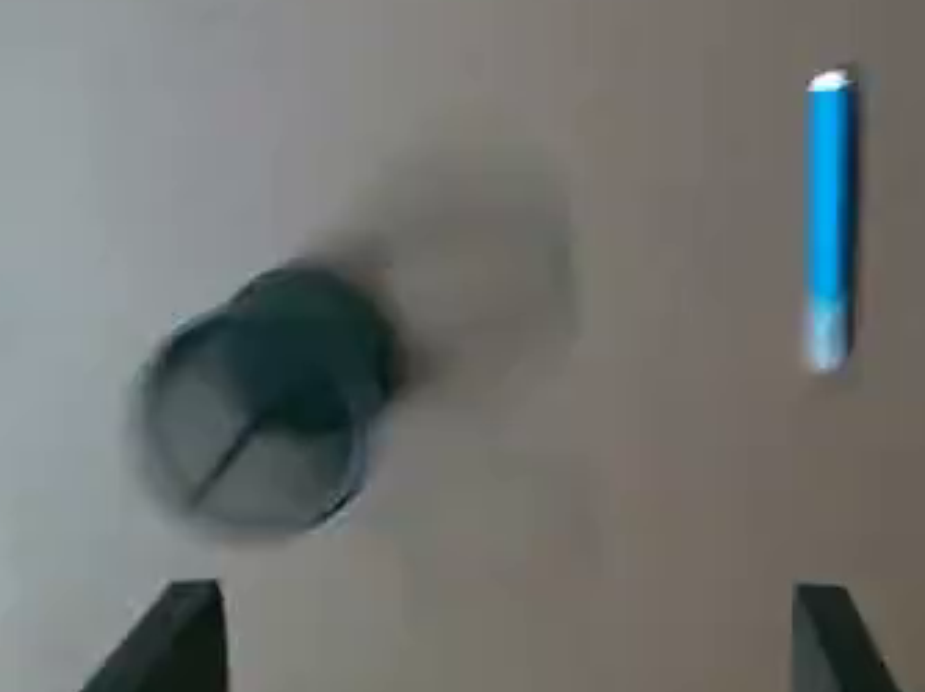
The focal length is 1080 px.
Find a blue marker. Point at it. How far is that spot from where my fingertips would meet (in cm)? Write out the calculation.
Where the fingertips would meet: pixel (515, 604), depth ~ 15.6 cm
Blue marker: pixel (832, 87), depth ~ 49.2 cm
Forward = object depth - fingertip depth = 49.2 - 15.6 = 33.6 cm
Right of the fingertips ~ 12.7 cm
Down from the fingertips ~ -12.0 cm
Straight-line distance = sqrt(forward**2 + right**2 + down**2) = sqrt(33.6**2 + 12.7**2 + (-12.0)**2) = 37.9 cm
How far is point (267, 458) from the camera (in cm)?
39.7
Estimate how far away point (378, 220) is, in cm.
49.3
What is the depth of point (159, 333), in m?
0.497
